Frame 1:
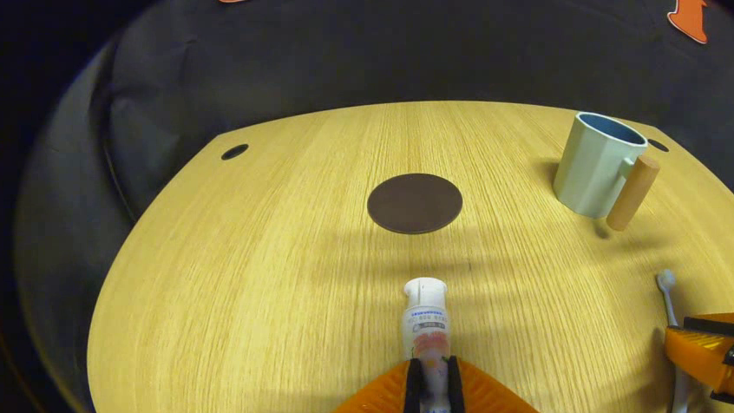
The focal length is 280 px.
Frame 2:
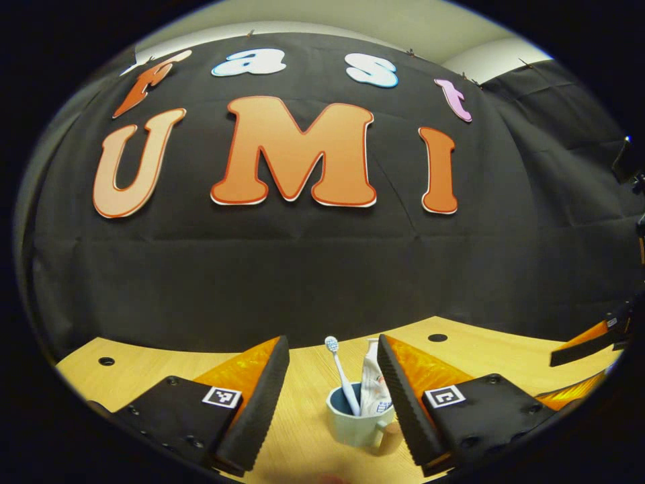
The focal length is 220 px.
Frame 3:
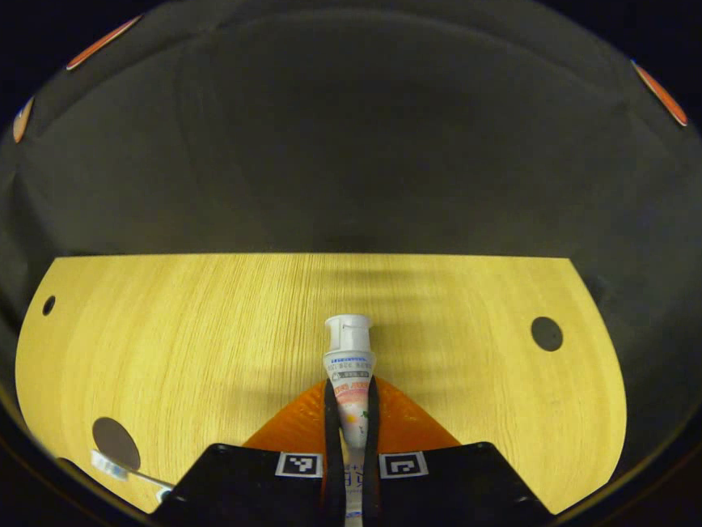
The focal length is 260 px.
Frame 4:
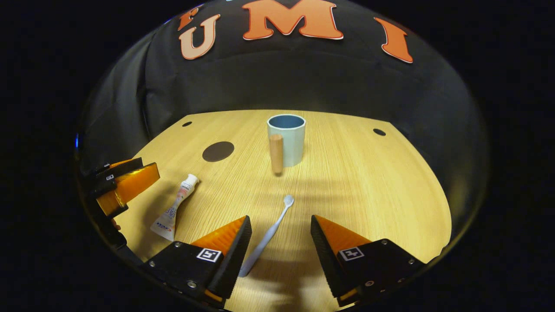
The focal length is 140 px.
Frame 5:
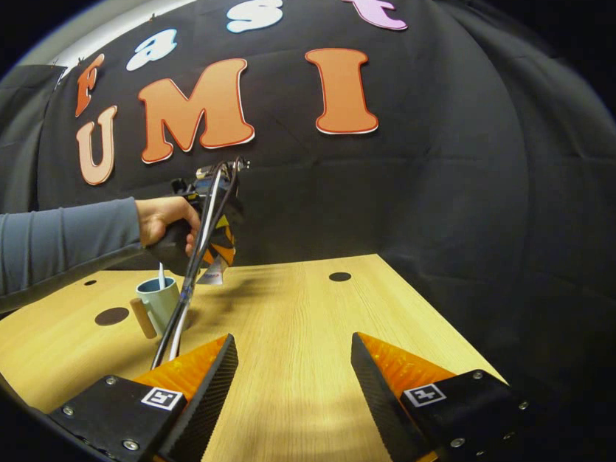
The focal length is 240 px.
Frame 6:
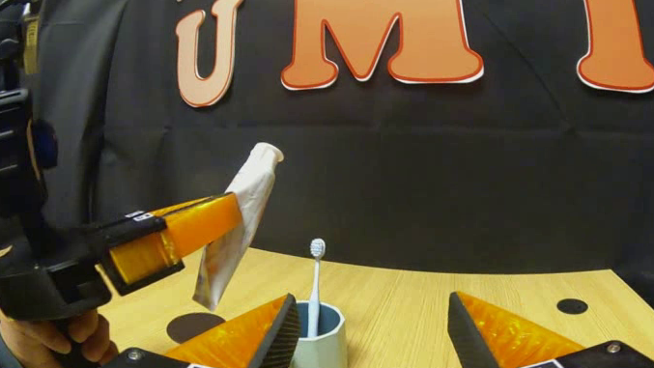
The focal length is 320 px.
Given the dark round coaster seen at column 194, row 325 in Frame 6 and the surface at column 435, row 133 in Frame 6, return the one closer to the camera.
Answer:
It looks like the dark round coaster seen at column 194, row 325 in Frame 6 is nearer.
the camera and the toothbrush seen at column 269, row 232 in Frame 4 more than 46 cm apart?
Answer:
no
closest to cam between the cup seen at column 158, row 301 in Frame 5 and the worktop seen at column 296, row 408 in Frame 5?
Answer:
The worktop is nearer the lens.
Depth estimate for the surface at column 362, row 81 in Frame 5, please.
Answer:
Around 48.0 cm.
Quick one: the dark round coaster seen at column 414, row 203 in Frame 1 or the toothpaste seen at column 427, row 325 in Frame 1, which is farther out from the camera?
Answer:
I think the dark round coaster.
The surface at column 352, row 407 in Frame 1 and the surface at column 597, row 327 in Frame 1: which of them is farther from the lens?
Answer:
The surface at column 597, row 327 in Frame 1 is deeper.
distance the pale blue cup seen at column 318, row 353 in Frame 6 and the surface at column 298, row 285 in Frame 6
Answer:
They're about 30.9 cm apart.
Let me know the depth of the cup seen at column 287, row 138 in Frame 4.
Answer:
Around 26.7 cm.
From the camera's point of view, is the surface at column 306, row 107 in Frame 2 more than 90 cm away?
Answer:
no
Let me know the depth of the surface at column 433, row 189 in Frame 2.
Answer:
Its depth is about 56.9 cm.
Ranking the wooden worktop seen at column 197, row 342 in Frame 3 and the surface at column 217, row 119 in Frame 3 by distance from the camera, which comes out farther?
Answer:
The wooden worktop seen at column 197, row 342 in Frame 3 is more distant.
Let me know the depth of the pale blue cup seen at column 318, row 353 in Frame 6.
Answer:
It's 24.4 cm away.
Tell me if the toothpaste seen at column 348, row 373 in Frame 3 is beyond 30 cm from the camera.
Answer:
no
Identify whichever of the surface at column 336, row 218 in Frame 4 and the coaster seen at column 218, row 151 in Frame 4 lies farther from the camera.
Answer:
The coaster seen at column 218, row 151 in Frame 4 is the farther one.
